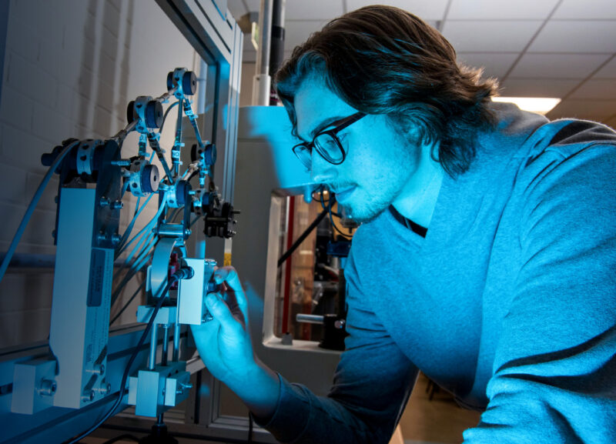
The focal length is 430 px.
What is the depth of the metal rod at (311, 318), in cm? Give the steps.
Endpoints: (295, 317), (324, 320)
Physical span ≈ 9.9 cm
Span in the image = √((324 - 295)² + (320 - 317)²) = 29 px
Distance from the camera = focal length × physical span / span in the image = 430 × 9.9 / 29 = 146.8 cm
